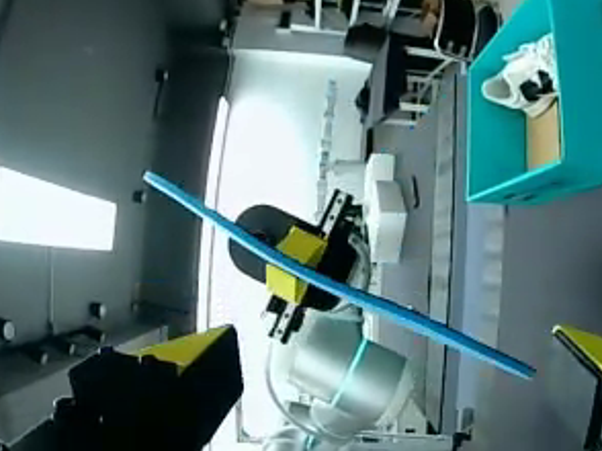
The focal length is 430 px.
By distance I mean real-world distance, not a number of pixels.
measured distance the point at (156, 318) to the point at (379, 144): 3.40m
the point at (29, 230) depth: 1.65m
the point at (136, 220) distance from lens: 4.94m
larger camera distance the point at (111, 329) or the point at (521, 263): the point at (111, 329)
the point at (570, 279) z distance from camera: 0.63m
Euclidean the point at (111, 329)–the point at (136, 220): 1.36m
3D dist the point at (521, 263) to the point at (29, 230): 1.88m
